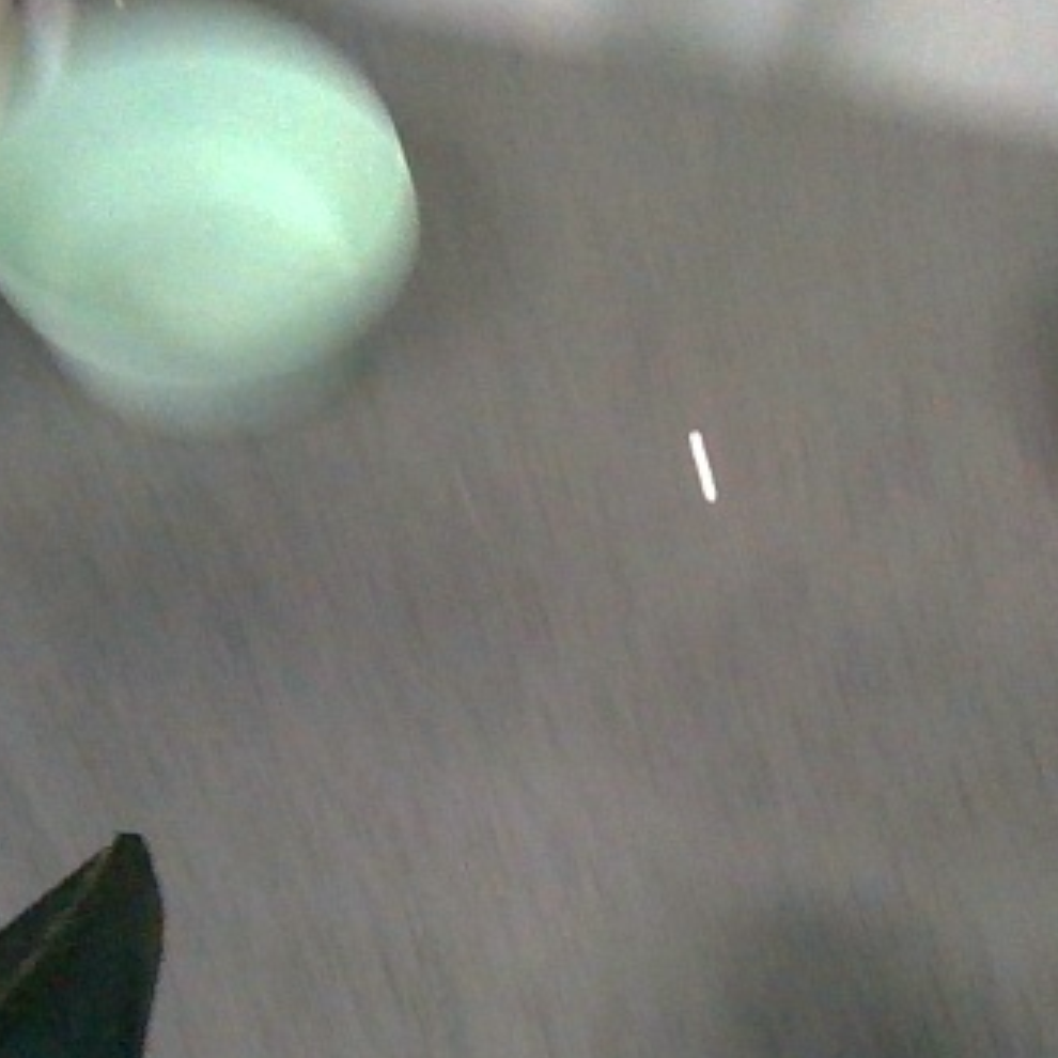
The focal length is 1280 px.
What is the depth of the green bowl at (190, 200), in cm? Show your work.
Physical size ≈ 12.7 cm
Edge pixels: (78, 23), (323, 399)
Size in the image = sqrt((323 - 78)^2 + (399 - 23)^2) = 449 px
Distance from the camera = focal length * physical size / size in the image = 1280 * 12.7 / 449 = 36.2 cm
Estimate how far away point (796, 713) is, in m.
0.36
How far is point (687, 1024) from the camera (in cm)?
31.0
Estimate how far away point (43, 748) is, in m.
0.31
